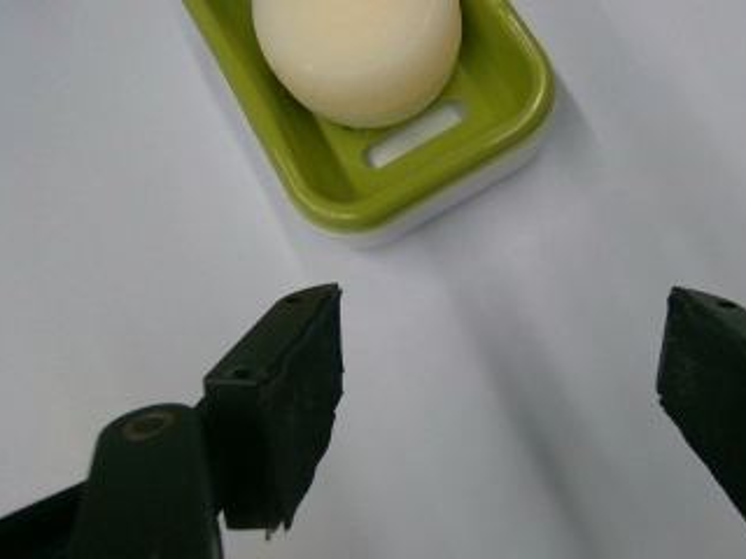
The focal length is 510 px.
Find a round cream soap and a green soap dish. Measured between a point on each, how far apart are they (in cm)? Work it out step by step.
Round cream soap: at (357, 52), depth ≈ 15.1 cm
Green soap dish: at (495, 98), depth ≈ 18.3 cm
Difference across the image ≈ 4.4 cm
Depth difference = 18.3 − 15.1 = 3.2 cm
Distance = √(difference across the image² + depth difference²) = √(4.4² + 3.2²) = 5.4 cm
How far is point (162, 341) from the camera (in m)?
0.19
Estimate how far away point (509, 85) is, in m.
0.17
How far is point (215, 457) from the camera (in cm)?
6.6
